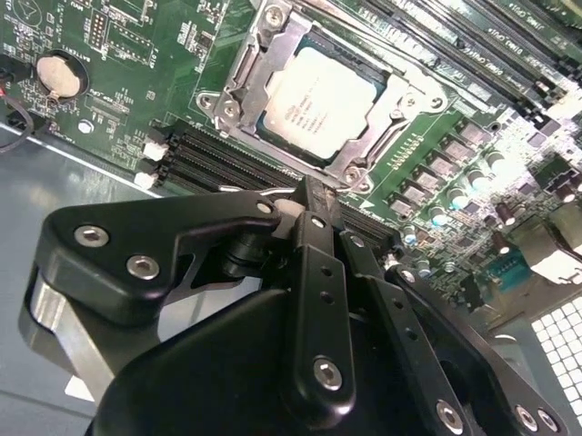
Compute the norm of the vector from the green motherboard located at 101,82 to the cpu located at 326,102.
Around 11.2 cm.

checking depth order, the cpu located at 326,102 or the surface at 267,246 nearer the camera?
The surface at 267,246.

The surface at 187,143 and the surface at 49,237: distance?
Around 13.1 cm.

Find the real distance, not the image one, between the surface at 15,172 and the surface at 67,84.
Around 5.1 cm.

